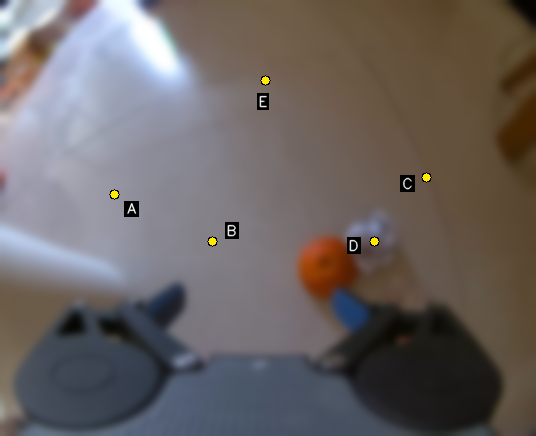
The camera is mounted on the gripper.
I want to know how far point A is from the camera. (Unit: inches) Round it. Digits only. 16
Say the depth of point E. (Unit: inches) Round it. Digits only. 15
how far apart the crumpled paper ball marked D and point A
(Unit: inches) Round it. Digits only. 17
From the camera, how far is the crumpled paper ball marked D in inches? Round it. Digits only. 11
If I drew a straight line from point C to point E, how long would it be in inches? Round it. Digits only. 12
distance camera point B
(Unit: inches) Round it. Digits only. 14
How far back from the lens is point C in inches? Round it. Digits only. 12
